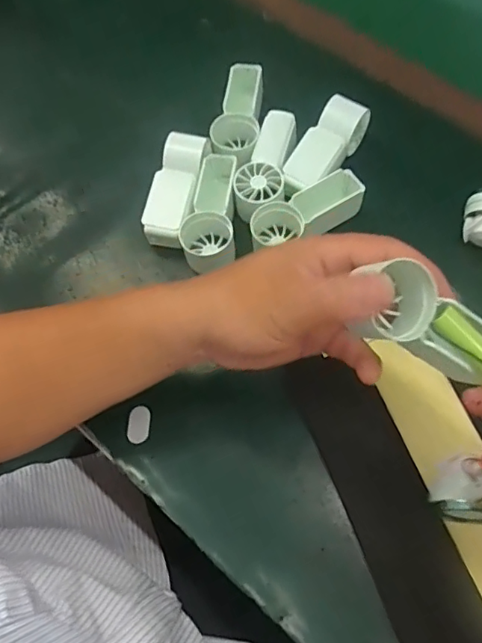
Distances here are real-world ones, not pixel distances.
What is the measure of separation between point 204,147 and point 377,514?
0.312 m

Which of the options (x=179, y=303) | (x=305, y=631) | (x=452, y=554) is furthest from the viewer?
(x=452, y=554)

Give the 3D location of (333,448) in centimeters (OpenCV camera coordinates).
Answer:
(7.0, 9.6, 40.0)

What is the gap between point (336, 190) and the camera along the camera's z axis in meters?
0.414

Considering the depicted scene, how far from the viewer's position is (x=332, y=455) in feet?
1.311

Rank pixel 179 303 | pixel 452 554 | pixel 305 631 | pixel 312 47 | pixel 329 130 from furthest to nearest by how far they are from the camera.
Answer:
pixel 312 47 → pixel 329 130 → pixel 452 554 → pixel 305 631 → pixel 179 303

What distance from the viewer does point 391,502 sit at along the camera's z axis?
1.276 ft

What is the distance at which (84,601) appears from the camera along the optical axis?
0.333 meters

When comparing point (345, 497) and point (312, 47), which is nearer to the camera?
point (345, 497)

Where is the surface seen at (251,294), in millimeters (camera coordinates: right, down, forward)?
(6, -14, 279)

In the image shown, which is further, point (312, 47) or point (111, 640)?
point (312, 47)

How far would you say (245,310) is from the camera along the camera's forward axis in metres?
0.278

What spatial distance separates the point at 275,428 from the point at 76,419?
0.139 meters

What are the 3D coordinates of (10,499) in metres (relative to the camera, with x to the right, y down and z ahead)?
(-0.213, 0.164, 0.502)

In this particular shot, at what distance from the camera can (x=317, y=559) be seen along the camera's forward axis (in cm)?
34.0

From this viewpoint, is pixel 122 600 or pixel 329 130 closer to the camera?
pixel 122 600

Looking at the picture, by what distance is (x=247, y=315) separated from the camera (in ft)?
0.909

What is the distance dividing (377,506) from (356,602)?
3.09 inches

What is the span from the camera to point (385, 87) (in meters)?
0.485

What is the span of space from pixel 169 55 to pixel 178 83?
3.7 cm

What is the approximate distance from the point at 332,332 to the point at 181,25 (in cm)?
52.6

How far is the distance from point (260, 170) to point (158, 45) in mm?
373

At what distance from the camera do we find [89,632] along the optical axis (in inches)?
12.27
